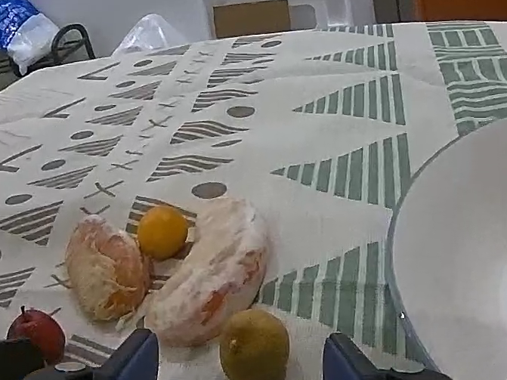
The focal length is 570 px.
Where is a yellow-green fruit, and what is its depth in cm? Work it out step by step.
Pixel: (254, 348)
Edge pixels: (218, 350), (289, 350)
Size in pixels = 289 - 218 = 71 px
True size ≈ 2.5 cm
Distance from the camera = focal length * true size / size in pixels = 570 * 2.5 / 71 = 20.1 cm
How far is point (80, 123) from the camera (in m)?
0.437
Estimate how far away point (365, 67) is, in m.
0.399
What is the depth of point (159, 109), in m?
0.418
